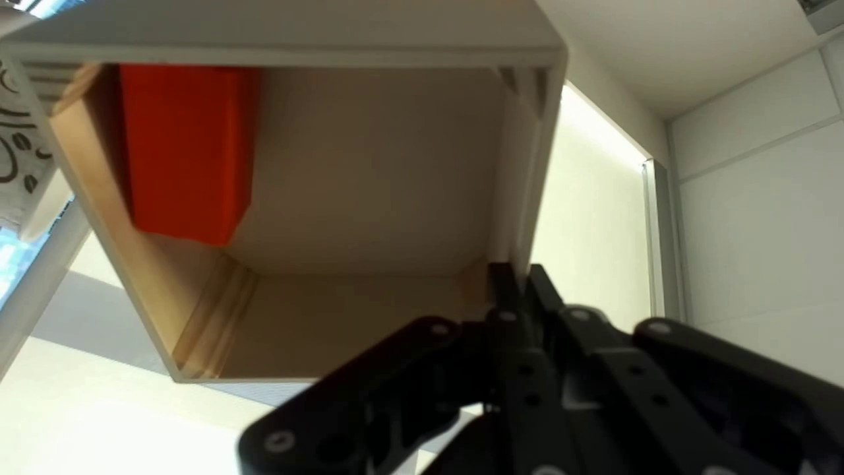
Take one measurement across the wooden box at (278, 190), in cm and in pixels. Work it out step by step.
True size: about 13.1 cm
Edges: (74, 190), (541, 190)
Apparent size = 541 - 74 = 467 px
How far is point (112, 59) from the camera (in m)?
0.11
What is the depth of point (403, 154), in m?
0.20
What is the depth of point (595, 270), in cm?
135.5
